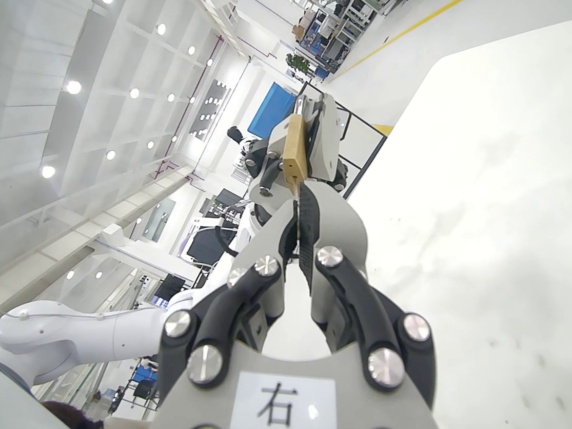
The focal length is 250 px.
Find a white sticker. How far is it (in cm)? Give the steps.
Pixel: (271, 405)
Opposite edges: (234, 402), (336, 411)
Size in pixels = √((336 - 234)² + (411 - 402)²) = 102 px
Actual size ≈ 2.5 cm
Depth = focal length · actual size / size in pixels = 250 · 2.5 / 102 = 6.1 cm
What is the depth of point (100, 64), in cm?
322.9
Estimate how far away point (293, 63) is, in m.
5.705
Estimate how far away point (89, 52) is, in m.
2.956
